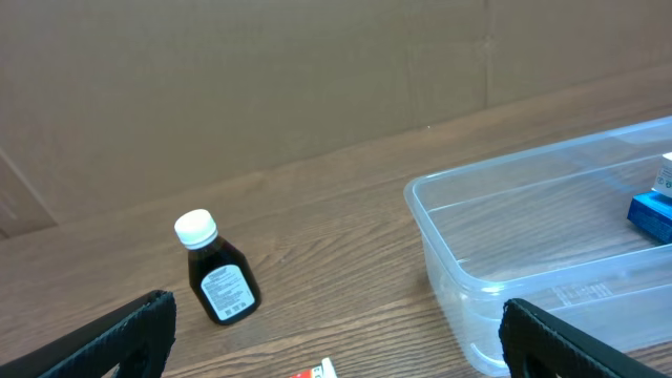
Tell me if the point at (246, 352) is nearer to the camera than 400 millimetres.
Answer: Yes
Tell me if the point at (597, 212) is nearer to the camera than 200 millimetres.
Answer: No
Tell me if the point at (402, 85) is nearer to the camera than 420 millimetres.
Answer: No
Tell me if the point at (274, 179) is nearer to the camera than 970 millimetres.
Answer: Yes
